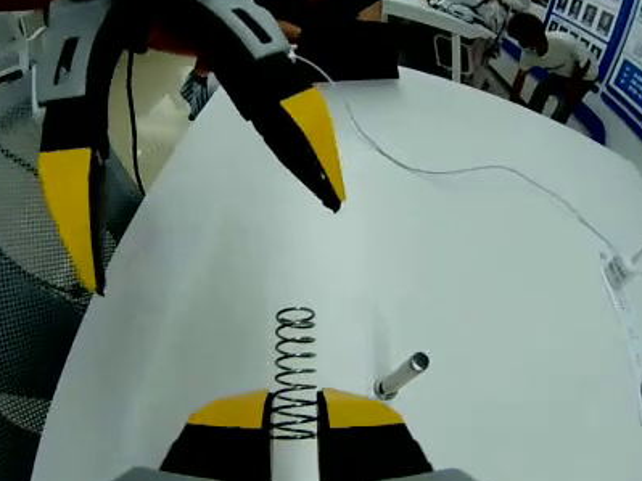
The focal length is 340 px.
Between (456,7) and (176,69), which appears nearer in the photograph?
(456,7)

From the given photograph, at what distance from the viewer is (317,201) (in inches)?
13.13

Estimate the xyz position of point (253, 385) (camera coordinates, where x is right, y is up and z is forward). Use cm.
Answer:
(-4.4, -9.7, 20.8)

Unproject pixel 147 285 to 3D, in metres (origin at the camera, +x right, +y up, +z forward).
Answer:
(-0.136, -0.036, 0.240)

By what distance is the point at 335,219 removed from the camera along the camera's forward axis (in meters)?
0.32

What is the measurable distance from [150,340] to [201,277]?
0.215 feet

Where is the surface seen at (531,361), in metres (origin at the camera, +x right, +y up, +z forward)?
(0.193, -0.110, 0.252)

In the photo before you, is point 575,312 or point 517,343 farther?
point 575,312

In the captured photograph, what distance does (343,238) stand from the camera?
1.008ft

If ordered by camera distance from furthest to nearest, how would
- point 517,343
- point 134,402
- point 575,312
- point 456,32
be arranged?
point 456,32 > point 575,312 > point 517,343 > point 134,402

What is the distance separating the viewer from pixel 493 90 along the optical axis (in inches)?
120.85

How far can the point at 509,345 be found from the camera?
0.855ft

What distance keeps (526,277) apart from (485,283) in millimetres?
65

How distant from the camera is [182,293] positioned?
0.24 m

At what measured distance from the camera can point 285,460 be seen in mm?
180

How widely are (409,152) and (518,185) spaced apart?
177 mm

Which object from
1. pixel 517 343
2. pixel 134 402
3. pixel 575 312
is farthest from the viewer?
pixel 575 312

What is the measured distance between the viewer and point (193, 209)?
29.9 centimetres

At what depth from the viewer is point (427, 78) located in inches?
25.64

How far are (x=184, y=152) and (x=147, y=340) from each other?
22.5 cm

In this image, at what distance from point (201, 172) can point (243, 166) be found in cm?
4.6

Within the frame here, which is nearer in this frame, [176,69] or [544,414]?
[544,414]

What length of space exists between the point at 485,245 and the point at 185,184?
320 millimetres
